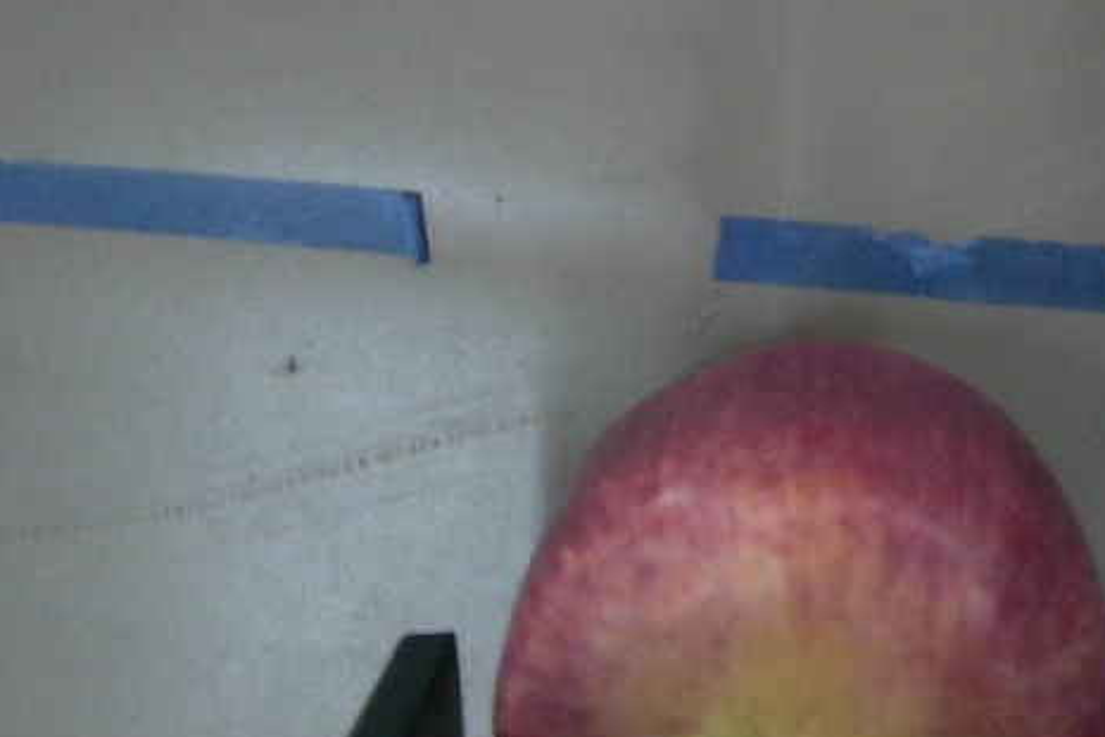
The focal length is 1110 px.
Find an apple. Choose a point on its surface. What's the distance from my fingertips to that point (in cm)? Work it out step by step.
Where the fingertips would meet: pixel (768, 657), depth ≈ 16.0 cm
Apple: pixel (811, 605), depth ≈ 12.6 cm
Ahead = object depth - fingertip depth = 12.6 - 16.0 = -3.4 cm
Right of the fingertips ≈ 0.2 cm
Down from the fingertips ≈ -1.8 cm
Distance = sqrt(ahead^2 + right^2 + down^2) = sqrt((-3.4)^2 + 0.2^2 + (-1.8)^2) = 3.9 cm
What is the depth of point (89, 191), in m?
0.176
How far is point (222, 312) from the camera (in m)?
0.176
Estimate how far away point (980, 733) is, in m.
0.123
